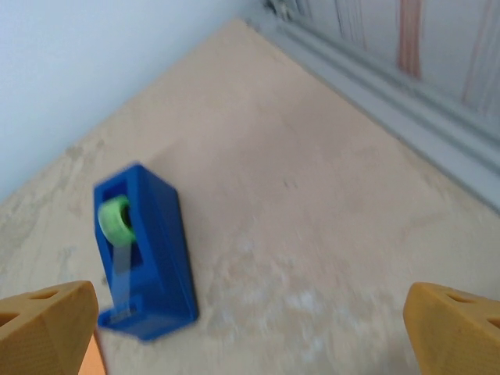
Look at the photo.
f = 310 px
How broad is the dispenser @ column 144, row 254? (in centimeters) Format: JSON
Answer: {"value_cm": 7.6}
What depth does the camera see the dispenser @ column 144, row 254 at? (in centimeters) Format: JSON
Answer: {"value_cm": 25.9}
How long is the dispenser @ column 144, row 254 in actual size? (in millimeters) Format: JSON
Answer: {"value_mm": 158}
